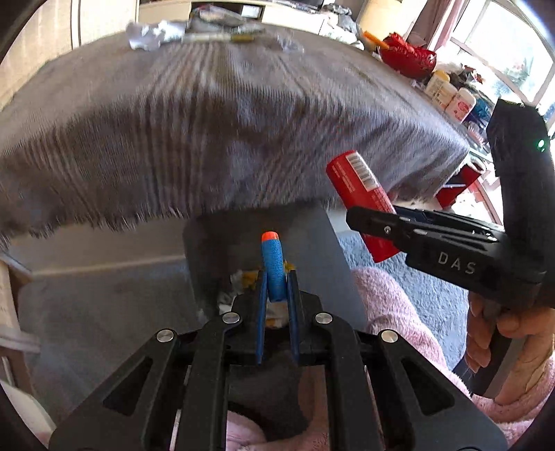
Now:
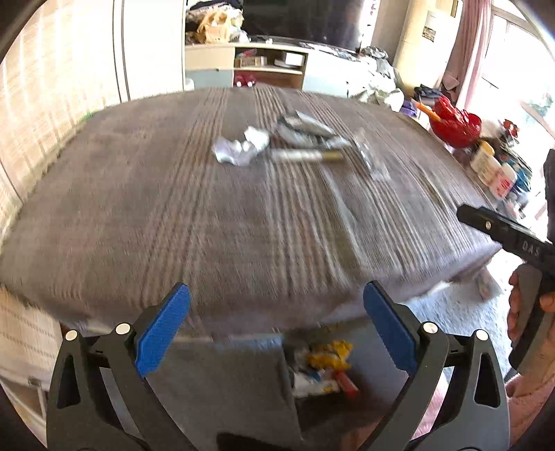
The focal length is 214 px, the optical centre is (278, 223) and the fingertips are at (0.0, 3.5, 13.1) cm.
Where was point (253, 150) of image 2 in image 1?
[163, 35]
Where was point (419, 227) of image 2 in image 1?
[338, 83]
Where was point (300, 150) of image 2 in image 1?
[209, 34]
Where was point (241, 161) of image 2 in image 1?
[152, 46]
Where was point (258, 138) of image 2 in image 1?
[171, 29]
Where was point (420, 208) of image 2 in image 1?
[342, 77]
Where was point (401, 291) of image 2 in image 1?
[305, 122]
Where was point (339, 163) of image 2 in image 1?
[249, 42]
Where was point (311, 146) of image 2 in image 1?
[222, 32]
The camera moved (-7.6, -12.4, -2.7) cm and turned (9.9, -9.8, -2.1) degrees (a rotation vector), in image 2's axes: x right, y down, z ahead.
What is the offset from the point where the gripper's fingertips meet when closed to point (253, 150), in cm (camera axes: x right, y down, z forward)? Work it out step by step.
Same point in image 1: (163, 35)
Lens distortion: too large to triangulate
Depth ≈ 25.0 cm
Right of the camera ≈ -3.0 cm
Down from the camera ≈ -9.0 cm
From the fingertips = (right, down, depth) - fingertips = (-3.0, -9.0, 25.0) - (0.0, 3.5, 13.1) = (-3.0, -12.5, 11.9) cm
Between the fingers? no
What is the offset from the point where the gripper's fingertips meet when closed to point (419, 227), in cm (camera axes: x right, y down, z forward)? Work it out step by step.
Same point in image 1: (338, 83)
Lens distortion: too large to triangulate
Depth ≈ 23.0 cm
Right of the camera ≈ 18.1 cm
Down from the camera ≈ 0.5 cm
From the fingertips = (right, down, depth) - fingertips = (18.1, 0.5, 23.0) - (0.0, 3.5, 13.1) = (18.1, -3.0, 9.9) cm
Between the fingers? no
